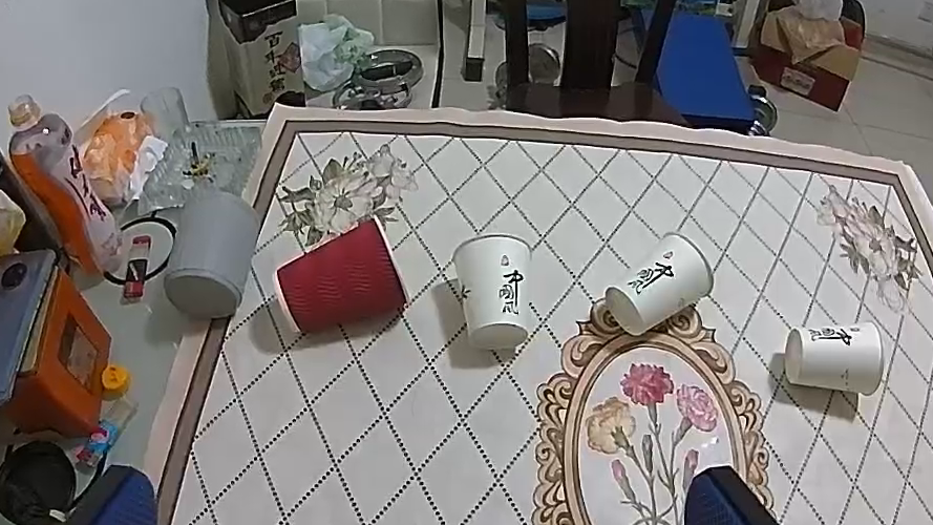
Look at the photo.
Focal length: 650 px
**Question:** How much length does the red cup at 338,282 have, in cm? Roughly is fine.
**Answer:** Probably 11 cm.

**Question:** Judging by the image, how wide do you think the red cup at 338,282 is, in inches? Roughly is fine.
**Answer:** Probably around 3 in.

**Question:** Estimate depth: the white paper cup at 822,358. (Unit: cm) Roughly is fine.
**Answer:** Close to 51 cm.

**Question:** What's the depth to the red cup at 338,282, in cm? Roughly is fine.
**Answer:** Estimated at 57 cm.

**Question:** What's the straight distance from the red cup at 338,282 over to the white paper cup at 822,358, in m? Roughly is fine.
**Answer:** approx 0.46 m

